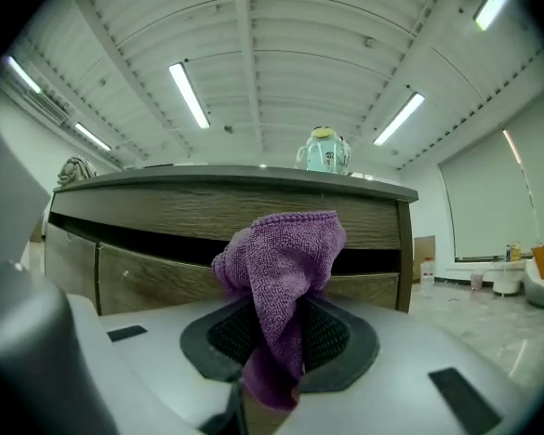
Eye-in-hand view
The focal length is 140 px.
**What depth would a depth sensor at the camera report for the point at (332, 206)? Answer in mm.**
120mm

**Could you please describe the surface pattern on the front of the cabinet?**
The cabinet front has a brownish-grey wood-grain pattern.

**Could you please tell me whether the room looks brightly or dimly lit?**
Brightly lit

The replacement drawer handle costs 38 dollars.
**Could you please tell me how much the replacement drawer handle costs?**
38 dollars

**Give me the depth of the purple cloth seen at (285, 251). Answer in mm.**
84mm

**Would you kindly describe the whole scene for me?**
A gripper holds a purple cloth in front of a wooden cabinet with a dark top, and its upper drawer area shows a dark gap. A light teal container with a yellowish top stands on the cabinet, with a bundled cloth-like item at the left end. Behind it is a large white room with long ceiling lights and a pale shade or panel on the right.

